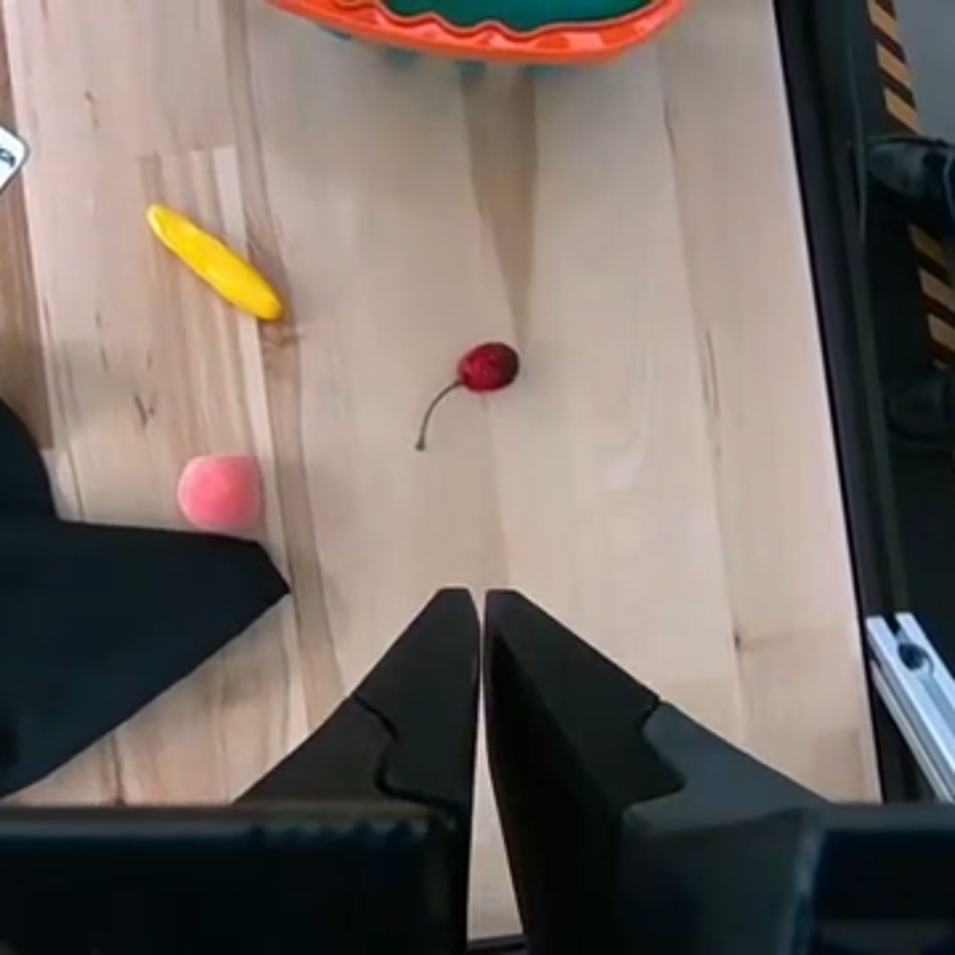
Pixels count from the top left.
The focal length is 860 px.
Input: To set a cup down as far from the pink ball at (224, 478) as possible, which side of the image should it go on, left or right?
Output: Right.
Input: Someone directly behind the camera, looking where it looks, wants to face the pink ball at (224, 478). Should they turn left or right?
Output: Left.
